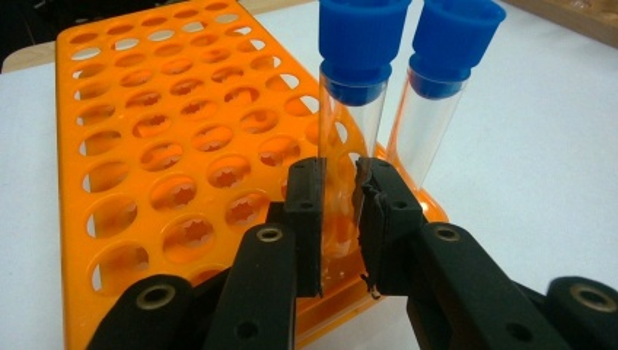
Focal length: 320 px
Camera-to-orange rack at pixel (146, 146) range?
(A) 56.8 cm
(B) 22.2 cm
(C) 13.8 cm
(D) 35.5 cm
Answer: C
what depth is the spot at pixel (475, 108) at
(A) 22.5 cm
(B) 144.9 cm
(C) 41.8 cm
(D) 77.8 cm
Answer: A
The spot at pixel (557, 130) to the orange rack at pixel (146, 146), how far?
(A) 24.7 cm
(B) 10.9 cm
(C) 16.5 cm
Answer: A
